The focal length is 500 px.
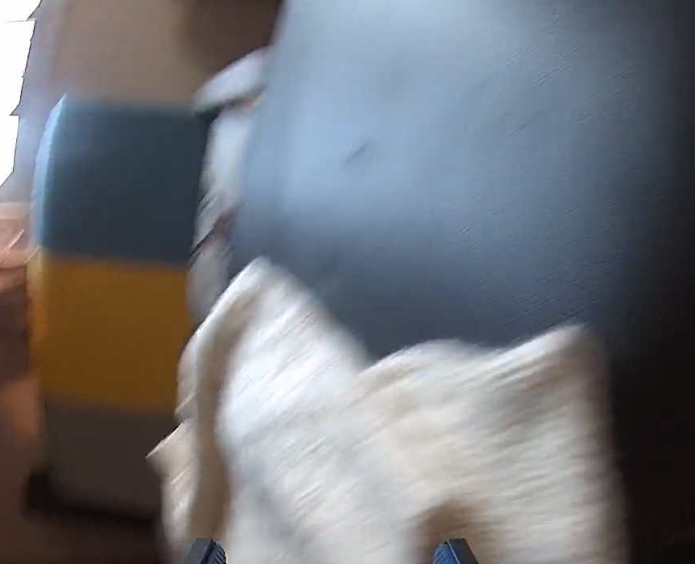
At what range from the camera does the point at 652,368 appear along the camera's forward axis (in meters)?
0.122

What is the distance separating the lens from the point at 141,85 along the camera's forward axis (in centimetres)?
120.7

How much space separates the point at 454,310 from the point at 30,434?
1625 mm

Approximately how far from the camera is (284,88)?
46.3cm

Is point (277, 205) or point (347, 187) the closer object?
point (347, 187)

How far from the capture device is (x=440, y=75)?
9.18 inches

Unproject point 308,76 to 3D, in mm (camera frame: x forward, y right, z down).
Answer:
(407, -31, -182)

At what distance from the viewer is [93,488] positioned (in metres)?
1.296

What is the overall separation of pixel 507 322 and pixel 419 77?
0.479ft

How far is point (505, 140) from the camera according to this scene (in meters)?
0.188

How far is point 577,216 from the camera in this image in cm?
15.3

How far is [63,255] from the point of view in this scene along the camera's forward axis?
1.053 meters

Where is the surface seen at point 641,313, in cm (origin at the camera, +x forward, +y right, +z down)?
(12.7, 8.5, 0.4)

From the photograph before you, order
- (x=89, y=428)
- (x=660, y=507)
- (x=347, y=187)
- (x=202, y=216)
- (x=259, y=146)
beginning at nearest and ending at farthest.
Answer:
(x=660, y=507), (x=347, y=187), (x=259, y=146), (x=202, y=216), (x=89, y=428)

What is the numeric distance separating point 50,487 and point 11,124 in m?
1.169

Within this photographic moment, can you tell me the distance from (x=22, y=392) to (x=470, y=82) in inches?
61.57

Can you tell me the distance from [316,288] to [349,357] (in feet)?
0.236

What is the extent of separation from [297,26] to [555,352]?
1.426ft

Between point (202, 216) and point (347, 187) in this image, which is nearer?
point (347, 187)

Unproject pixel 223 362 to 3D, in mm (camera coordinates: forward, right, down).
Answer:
(437, -113, 71)

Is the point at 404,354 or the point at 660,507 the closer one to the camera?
the point at 660,507

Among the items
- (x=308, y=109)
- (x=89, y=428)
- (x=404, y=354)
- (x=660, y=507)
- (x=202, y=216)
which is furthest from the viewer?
(x=89, y=428)

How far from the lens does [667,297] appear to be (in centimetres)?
12.0
